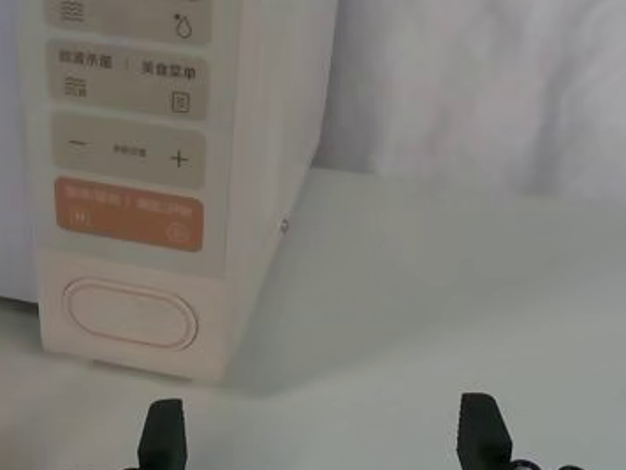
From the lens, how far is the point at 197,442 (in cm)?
28.3

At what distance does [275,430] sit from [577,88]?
16.08 inches

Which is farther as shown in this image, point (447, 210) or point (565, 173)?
point (565, 173)

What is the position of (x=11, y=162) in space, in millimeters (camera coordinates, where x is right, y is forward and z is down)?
(-114, 256, -27)

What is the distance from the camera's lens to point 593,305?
0.404 metres

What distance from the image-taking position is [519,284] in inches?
16.38

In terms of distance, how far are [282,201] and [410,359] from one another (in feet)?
0.350

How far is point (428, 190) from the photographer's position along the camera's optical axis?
51.4 centimetres

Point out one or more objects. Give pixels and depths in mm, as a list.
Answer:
- button [134, 319]: 281 mm

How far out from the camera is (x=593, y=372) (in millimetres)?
352

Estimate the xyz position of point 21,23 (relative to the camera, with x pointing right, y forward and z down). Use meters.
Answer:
(-0.099, 0.227, -0.072)

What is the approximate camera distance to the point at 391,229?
17.94 inches

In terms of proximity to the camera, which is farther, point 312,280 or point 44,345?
point 312,280

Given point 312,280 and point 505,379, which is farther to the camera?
point 312,280

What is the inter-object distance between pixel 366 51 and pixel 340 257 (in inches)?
8.72

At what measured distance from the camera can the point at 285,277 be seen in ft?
1.290

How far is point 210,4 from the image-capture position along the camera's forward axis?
0.708ft

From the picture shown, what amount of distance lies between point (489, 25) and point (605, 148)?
14.6cm
